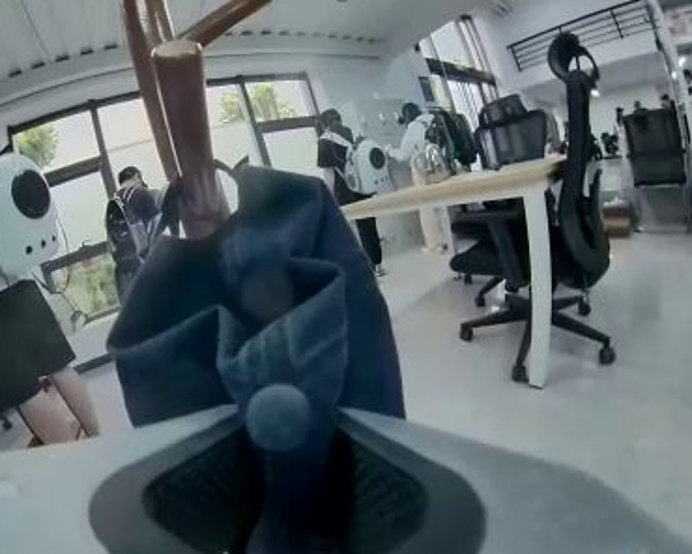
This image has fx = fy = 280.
**How much farther away does the point at (505,77) sit than the point at (429,279) (m)?**
Approximately 2.85 metres.

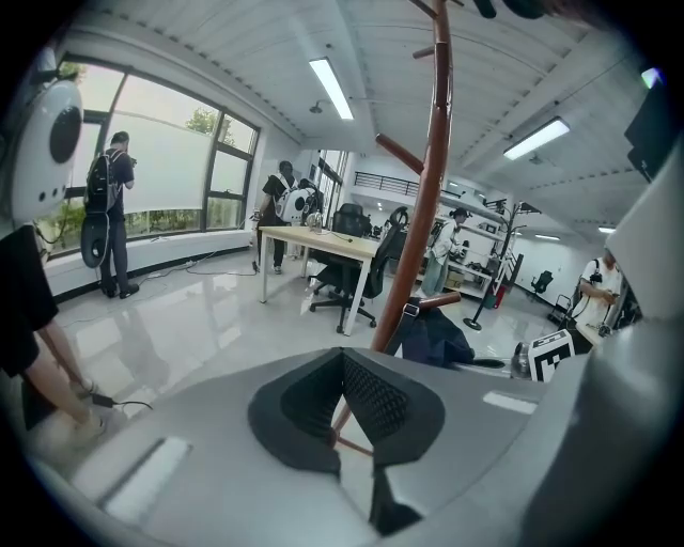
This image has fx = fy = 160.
**How much farther away does the point at (226,264) sit than the point at (261,301) (m)?**
Approximately 0.62 metres.

